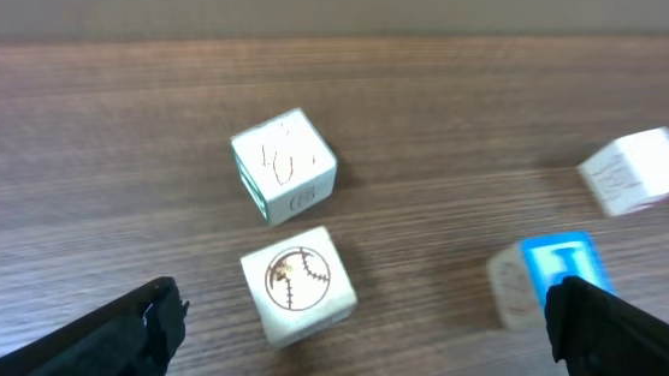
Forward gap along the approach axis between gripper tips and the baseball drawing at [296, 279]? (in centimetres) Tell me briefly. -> 2.8 cm along the approach axis.
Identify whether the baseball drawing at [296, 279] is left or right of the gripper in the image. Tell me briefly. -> For the baseball drawing at [296, 279], it's left.
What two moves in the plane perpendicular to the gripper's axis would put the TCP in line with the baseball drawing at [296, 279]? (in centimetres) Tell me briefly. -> Go 2.4 cm left and 2.0 cm down.
